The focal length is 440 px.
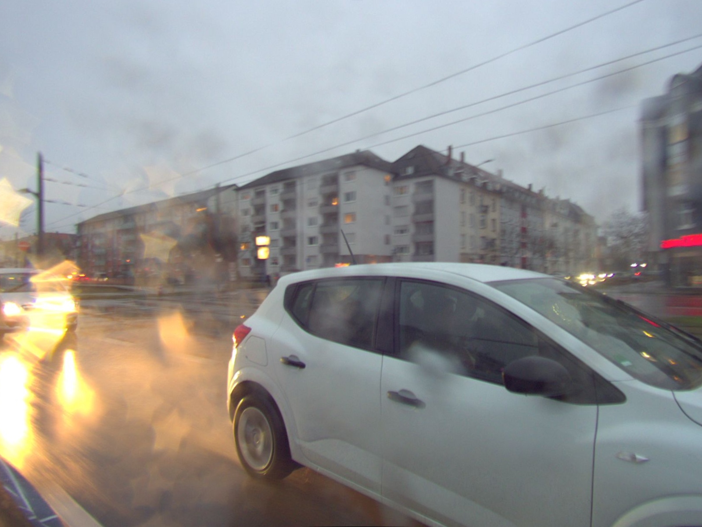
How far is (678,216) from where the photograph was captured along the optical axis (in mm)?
34354

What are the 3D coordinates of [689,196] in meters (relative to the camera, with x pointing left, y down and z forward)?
(-25.89, -4.93, 32.78)

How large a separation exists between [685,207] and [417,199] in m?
30.0

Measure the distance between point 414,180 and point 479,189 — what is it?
45.1 feet

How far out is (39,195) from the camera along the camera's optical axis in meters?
26.1

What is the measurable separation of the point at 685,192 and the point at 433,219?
2783 centimetres

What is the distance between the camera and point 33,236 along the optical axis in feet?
91.8

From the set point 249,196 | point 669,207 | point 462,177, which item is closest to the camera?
point 669,207

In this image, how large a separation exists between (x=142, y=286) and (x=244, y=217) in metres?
29.9

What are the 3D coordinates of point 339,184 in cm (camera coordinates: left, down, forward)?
(141, -1026, 5824)

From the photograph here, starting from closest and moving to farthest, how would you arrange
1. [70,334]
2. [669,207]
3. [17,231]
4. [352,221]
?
1. [70,334]
2. [17,231]
3. [669,207]
4. [352,221]

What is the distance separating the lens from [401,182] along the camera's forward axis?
60064 millimetres

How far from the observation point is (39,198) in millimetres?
26199

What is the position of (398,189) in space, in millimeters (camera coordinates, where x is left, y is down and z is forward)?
(-6712, -10042, 60567)

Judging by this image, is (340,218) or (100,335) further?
(340,218)

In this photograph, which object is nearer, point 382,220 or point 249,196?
point 382,220

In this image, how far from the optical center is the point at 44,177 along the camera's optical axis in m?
28.1

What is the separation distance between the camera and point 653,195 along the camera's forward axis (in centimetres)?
3611

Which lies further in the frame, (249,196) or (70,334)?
(249,196)

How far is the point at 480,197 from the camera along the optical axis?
68156 mm

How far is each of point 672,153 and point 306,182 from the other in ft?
140

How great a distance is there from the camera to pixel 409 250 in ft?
194

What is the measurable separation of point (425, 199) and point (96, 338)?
50.4 m
